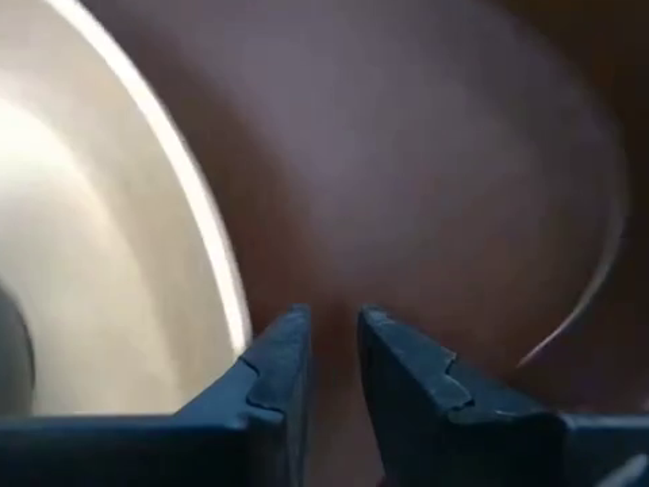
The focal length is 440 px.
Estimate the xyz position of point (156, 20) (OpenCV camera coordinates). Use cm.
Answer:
(-5.1, -6.8, 13.0)

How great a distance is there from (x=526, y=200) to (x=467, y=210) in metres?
0.013

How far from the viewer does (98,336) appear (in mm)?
130

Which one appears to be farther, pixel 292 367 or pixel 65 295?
pixel 65 295

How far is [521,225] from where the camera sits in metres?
0.105

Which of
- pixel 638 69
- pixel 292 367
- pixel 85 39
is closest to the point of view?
pixel 292 367

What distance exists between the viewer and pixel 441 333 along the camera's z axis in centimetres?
11.0

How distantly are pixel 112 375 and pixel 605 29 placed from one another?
6.02 inches

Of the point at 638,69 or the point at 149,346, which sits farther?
the point at 149,346

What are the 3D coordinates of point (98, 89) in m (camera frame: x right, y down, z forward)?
(-0.064, -0.043, 0.120)

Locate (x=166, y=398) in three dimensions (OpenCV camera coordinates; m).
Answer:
(-0.047, 0.046, 0.126)

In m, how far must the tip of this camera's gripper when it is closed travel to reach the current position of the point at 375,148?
0.045

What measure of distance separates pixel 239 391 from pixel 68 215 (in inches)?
3.91

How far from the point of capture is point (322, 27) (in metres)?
0.116

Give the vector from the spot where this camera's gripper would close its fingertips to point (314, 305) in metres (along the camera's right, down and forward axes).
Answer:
(-0.006, -0.002, 0.009)

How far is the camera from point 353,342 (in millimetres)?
116

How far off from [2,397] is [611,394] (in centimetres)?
15.1

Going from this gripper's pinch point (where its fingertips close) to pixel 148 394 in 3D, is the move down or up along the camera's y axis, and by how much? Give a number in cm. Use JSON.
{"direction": "down", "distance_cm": 2.6}

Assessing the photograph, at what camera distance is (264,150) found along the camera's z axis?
122mm

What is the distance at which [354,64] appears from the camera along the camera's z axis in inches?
4.50

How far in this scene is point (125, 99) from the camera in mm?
119

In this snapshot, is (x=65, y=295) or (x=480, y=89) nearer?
(x=480, y=89)

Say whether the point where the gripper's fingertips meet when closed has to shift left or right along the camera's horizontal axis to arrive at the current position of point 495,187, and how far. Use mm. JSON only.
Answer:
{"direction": "right", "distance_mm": 37}

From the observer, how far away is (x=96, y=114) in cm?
12.2

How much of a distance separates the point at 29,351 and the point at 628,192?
166mm

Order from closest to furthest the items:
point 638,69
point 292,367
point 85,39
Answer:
point 292,367 → point 638,69 → point 85,39

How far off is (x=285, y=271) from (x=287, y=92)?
1.92 inches
